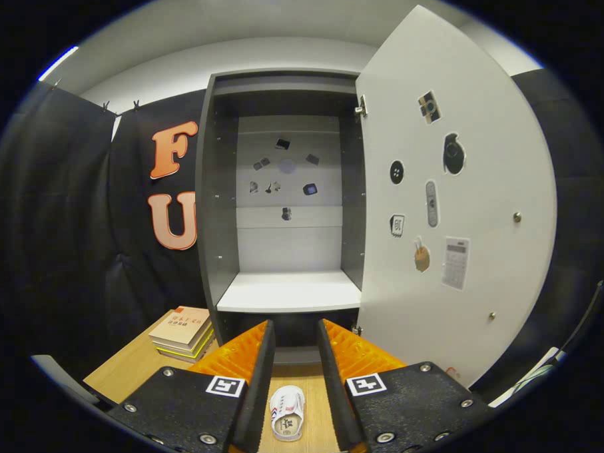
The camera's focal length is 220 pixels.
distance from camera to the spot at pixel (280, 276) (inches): 26
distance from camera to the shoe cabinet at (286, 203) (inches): 28
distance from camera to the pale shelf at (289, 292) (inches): 21
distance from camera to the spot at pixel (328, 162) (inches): 28
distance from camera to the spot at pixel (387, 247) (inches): 14
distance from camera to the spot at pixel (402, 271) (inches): 12
